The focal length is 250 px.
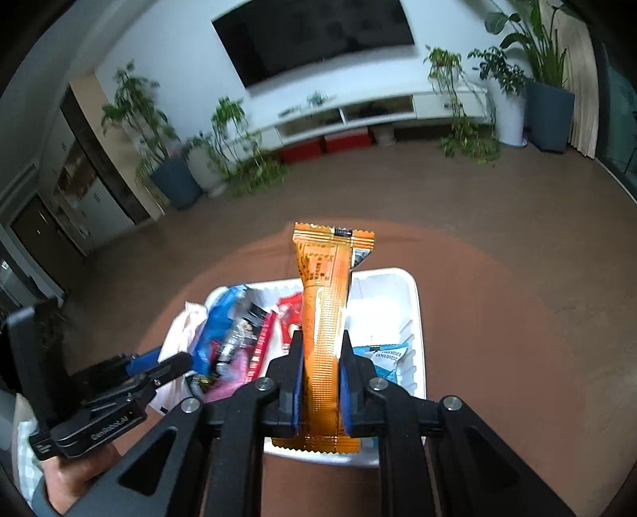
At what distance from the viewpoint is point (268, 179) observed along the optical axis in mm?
1790

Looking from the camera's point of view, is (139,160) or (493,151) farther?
(139,160)

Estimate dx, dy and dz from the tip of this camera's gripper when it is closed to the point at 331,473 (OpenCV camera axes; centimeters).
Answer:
(1.0, 14.5, 4.1)

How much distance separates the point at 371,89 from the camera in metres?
1.421

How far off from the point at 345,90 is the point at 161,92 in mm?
1698

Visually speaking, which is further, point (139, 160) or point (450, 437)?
point (139, 160)

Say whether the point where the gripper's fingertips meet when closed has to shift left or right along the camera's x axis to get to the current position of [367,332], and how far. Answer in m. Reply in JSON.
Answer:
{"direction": "right", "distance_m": 0.051}

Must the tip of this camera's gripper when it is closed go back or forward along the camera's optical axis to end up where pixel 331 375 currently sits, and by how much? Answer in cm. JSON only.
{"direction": "back", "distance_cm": 3.5}

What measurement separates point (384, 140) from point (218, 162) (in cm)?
136.0

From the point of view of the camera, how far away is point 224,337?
25.8 cm

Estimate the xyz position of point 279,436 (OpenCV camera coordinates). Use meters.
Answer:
(-0.013, 0.051, 0.064)

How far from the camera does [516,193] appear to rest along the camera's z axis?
3.126ft

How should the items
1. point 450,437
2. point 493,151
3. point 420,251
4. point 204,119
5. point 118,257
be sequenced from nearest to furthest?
point 450,437 < point 420,251 < point 493,151 < point 204,119 < point 118,257

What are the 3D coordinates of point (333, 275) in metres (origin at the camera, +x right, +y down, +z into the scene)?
(0.006, 0.000, 0.107)

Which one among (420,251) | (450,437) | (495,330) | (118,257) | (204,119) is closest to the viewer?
(450,437)

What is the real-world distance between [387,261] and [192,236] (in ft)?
6.044

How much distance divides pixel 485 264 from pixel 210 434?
1.042ft

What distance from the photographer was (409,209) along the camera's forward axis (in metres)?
1.131

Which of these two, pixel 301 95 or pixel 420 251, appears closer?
pixel 420 251

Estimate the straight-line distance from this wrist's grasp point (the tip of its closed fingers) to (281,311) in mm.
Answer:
136

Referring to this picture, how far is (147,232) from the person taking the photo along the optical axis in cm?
236.3

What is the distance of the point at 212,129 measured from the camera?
5.491 feet

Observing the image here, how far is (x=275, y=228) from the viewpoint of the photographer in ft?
4.562

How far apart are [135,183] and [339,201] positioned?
2473mm

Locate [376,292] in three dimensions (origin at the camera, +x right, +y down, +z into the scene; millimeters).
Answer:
(65, 20, 275)

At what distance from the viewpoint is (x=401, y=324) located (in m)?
0.245

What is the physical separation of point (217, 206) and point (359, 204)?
1.301 metres
